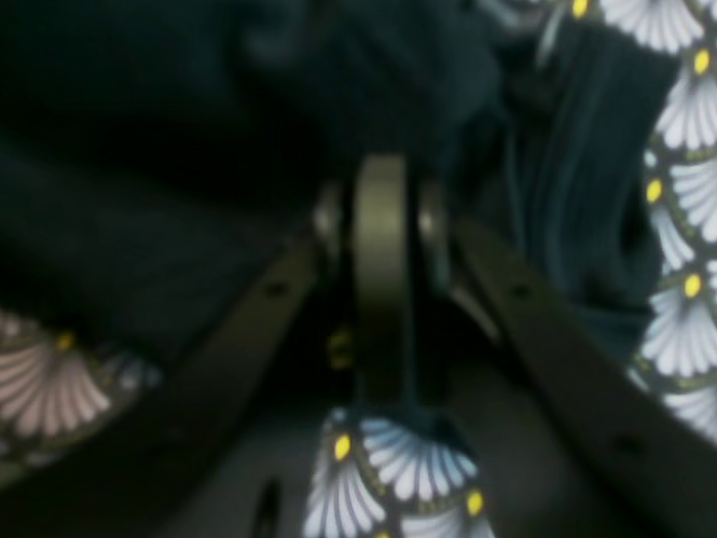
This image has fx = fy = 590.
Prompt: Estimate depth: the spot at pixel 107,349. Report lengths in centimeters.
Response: 16.1 cm

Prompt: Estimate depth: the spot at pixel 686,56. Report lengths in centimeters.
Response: 15.8 cm

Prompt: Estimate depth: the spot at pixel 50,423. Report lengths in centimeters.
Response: 16.1 cm

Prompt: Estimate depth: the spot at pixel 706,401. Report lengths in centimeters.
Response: 16.2 cm

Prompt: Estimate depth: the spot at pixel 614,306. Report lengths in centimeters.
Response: 15.1 cm

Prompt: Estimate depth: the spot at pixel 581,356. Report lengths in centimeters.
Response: 6.8 cm

